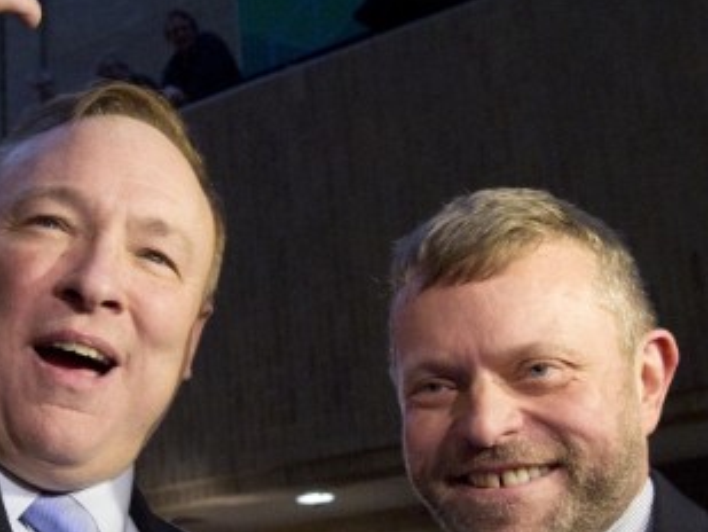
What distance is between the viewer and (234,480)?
7.65 metres

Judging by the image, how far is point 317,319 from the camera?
24.5ft

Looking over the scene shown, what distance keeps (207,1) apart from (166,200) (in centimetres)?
906

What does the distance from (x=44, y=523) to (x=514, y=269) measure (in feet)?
2.17

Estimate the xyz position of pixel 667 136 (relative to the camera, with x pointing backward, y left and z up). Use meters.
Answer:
(-6.58, -1.26, 0.52)

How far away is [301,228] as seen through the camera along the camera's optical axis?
7.64 metres

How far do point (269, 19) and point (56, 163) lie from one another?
8.49 meters

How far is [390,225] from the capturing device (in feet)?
23.8

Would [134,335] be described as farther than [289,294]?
No

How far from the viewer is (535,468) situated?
1.77 meters

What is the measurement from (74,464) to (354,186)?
239 inches

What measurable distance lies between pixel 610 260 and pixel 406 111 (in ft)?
18.2

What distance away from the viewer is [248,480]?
7.61 metres

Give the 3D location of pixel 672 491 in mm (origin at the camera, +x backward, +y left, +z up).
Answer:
(-1895, -371, -268)

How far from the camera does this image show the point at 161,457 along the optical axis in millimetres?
8020

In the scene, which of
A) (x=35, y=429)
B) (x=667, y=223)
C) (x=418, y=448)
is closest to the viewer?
(x=35, y=429)

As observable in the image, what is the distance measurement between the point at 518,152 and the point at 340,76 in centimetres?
115

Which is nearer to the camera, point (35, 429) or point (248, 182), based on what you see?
point (35, 429)

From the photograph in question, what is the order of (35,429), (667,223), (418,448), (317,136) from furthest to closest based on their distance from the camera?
(317,136) > (667,223) > (418,448) > (35,429)

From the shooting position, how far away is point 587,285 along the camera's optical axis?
184 cm

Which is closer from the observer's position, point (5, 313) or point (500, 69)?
point (5, 313)

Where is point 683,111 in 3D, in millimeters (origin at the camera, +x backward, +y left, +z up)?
(-6562, -1315, 623)

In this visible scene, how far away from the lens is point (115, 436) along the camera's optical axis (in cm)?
146
